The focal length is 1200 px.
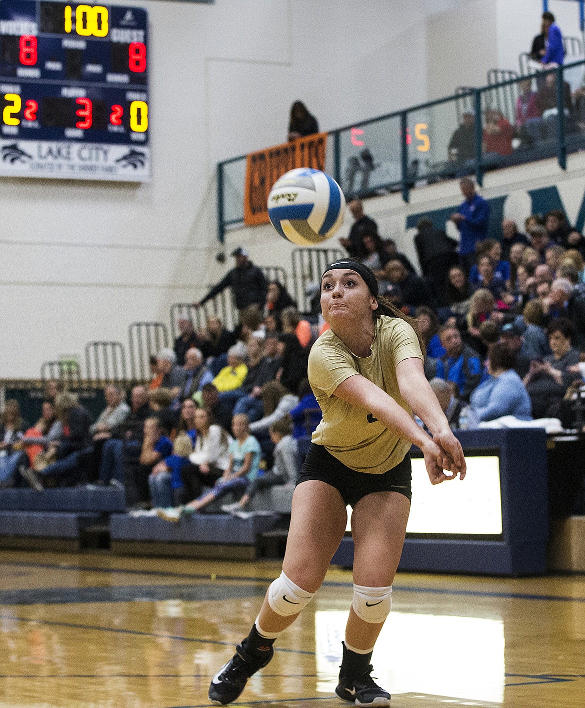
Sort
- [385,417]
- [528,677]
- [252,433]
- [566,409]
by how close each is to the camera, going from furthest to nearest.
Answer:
[252,433], [566,409], [528,677], [385,417]

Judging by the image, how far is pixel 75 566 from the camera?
12.9m

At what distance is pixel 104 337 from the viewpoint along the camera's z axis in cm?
2170

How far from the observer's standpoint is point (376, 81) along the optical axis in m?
23.7

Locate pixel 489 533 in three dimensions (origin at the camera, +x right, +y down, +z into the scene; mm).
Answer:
(1666, 1520, 10188)

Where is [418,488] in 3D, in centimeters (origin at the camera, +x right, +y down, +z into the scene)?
(112, 119, 1064)

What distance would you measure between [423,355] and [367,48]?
1979cm

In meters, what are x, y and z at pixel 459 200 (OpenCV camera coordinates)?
(2.51, -2.31, 18.12)

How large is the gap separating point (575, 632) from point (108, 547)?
372 inches

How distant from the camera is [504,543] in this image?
32.9 feet

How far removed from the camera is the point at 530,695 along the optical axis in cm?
489

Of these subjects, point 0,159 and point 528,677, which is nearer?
point 528,677

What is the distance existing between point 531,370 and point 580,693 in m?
7.08

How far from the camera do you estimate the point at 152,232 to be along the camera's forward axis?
22.2 metres

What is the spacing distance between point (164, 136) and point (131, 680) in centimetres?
1773

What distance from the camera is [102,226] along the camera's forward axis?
21.8 m

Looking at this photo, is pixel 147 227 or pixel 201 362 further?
pixel 147 227

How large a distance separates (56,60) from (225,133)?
14.5 feet

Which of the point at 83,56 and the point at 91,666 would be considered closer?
the point at 91,666

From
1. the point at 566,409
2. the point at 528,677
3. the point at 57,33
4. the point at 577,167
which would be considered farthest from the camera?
the point at 57,33

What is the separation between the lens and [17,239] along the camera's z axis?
69.6 feet

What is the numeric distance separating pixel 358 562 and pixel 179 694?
3.28ft

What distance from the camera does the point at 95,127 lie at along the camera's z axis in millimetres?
19531
